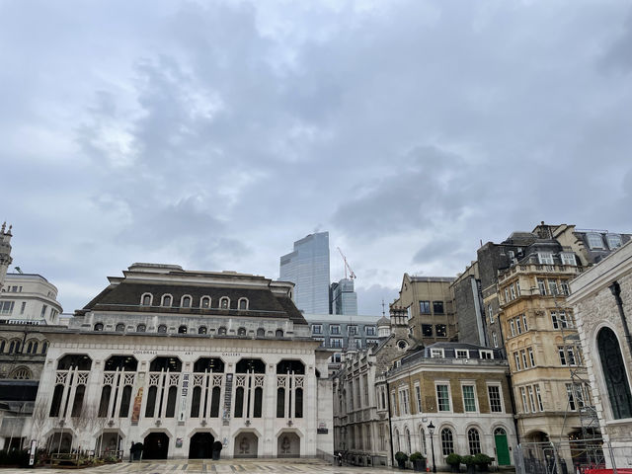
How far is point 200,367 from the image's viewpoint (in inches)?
2014

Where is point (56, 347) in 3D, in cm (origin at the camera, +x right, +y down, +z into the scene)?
(-2774, 1178, 4828)

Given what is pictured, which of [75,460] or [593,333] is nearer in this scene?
[593,333]

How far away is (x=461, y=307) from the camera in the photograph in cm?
5775

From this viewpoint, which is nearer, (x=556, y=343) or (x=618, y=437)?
(x=618, y=437)

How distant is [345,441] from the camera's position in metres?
67.4

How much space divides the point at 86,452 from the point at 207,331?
16.3 m

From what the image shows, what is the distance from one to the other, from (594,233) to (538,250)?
6710mm

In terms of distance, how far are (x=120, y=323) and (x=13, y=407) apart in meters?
13.5

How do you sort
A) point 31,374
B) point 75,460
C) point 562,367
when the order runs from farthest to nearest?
point 31,374, point 562,367, point 75,460

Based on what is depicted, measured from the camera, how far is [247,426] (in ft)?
157

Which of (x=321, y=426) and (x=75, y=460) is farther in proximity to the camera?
(x=321, y=426)

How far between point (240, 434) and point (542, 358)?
31.7 meters

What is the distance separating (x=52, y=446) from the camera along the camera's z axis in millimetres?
44969

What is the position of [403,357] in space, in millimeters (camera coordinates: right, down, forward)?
(10253, 14193, 52938)

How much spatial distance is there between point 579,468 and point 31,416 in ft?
162

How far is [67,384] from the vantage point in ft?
154

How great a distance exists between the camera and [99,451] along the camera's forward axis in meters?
46.0

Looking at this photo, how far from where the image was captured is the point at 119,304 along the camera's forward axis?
5194 centimetres

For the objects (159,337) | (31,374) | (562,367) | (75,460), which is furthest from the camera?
(31,374)

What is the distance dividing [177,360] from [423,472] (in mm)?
28302

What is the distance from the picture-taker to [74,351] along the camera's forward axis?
159 ft

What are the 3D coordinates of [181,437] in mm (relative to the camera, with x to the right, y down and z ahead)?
(-13807, 20585, 46219)
